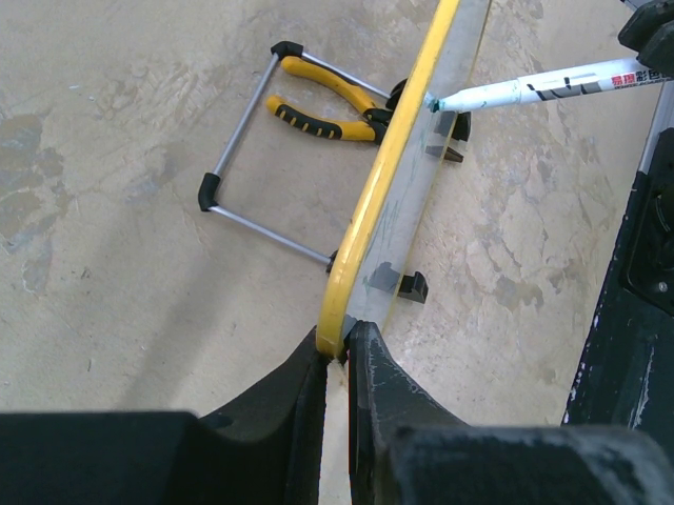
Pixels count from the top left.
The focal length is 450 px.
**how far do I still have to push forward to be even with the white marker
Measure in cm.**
7.1

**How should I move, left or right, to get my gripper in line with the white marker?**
right

